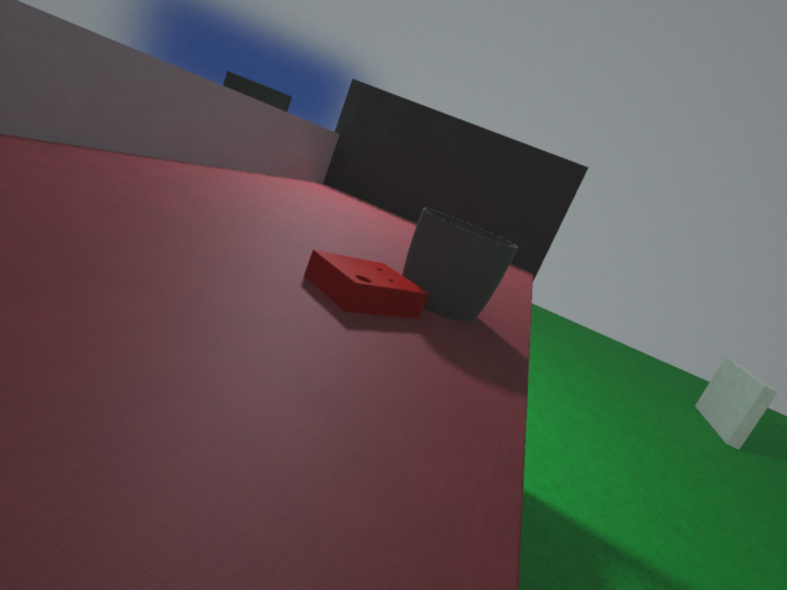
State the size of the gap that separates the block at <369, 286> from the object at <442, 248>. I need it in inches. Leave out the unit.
1.2
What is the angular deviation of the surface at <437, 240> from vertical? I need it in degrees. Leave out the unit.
2
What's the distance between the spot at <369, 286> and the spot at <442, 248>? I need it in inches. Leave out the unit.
5.4
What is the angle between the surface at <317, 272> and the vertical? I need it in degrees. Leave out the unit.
0
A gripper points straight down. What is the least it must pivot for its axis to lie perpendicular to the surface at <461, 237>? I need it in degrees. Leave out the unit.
89
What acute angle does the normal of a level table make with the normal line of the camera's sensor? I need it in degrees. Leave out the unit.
75
